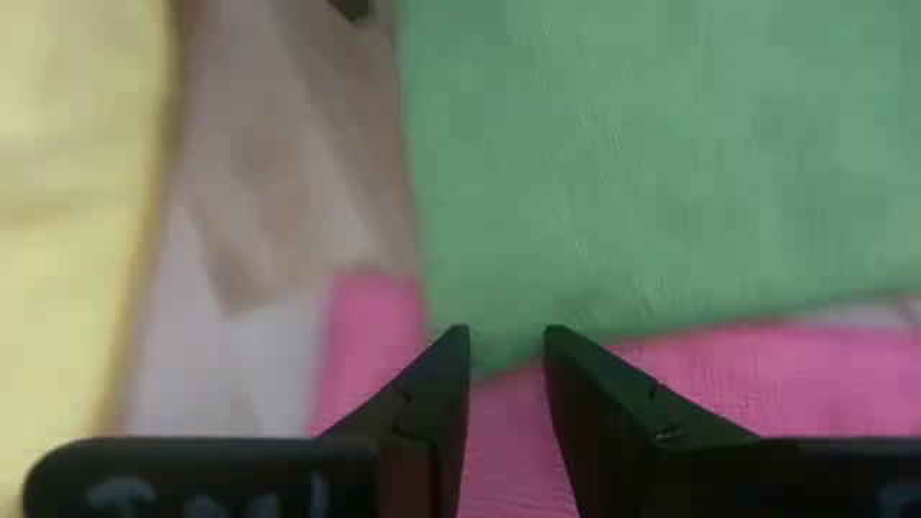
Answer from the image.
Would the jaws have to travel up or down in the wrist-cam image to be aimed directly at the green microfiber towel at <667, 143>? Up
How far should the hand move laterally to line up with the green microfiber towel at <667, 143>, in mm? 45 mm right
What lateral offset separates the cloth at <797, 380> from the gripper's fingertips, in mm? 69 mm right
What is the depth gap between the gripper fingertips and the green microfiber towel at <667, 143>, along the approach direction only, in mm? 34 mm
In the wrist cam view, is the cloth at <797, 380> up or down from where the gripper points, and by how much, in mm? 9 mm down
